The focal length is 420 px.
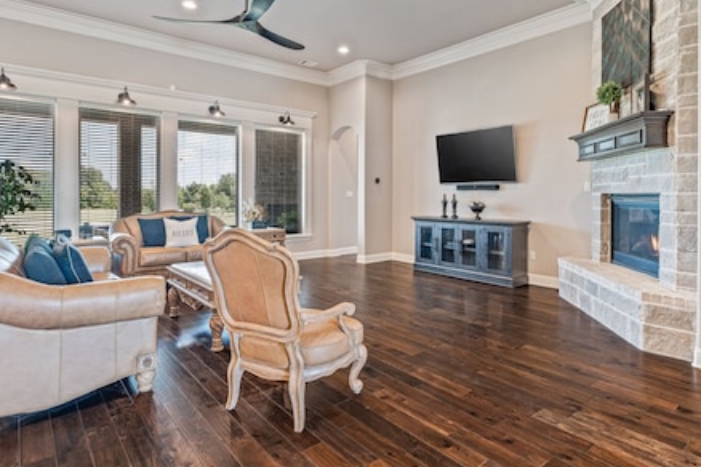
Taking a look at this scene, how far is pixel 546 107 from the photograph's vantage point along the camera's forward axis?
521 cm

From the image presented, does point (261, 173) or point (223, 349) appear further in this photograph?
point (261, 173)

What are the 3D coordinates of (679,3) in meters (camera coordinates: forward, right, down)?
(2.91, 2.49, -1.74)

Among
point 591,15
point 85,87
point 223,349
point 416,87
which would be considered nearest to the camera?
point 223,349

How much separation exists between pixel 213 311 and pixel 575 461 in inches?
104

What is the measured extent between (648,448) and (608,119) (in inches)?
124

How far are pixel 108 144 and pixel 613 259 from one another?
646 centimetres

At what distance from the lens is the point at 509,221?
541 cm

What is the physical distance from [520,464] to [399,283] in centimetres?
376

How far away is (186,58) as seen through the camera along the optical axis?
21.0ft

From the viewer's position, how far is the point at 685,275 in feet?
9.72

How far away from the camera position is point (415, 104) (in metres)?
7.11

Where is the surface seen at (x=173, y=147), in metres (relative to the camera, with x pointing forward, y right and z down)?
(6.43, -2.57, -1.29)

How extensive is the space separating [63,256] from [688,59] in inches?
175

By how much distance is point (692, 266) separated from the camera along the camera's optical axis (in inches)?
115

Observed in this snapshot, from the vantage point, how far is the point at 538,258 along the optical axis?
544 cm

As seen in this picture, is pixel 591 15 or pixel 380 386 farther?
pixel 591 15

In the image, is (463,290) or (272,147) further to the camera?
(272,147)

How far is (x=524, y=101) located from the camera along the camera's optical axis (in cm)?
546

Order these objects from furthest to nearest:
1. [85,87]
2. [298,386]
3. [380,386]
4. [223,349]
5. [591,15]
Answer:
1. [85,87]
2. [591,15]
3. [223,349]
4. [380,386]
5. [298,386]

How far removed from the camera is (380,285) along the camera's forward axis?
5.58 metres

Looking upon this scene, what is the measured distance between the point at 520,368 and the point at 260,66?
6.16 m

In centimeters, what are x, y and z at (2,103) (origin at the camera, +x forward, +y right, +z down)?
(527, -407, -156)
